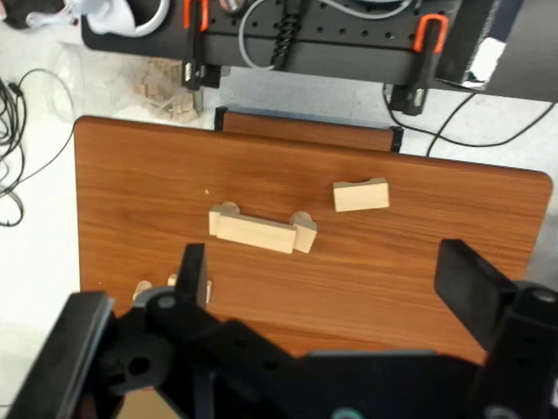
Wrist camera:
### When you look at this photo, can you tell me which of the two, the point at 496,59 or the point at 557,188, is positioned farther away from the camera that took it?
The point at 557,188 is further.

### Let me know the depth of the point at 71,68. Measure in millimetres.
Around 1430 mm.

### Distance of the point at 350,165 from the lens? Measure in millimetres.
Looks like 533 mm.

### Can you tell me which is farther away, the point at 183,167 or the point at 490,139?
The point at 490,139.

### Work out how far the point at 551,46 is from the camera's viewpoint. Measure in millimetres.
I'd estimate 489 mm.

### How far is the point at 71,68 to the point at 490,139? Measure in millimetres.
About 1361 mm.

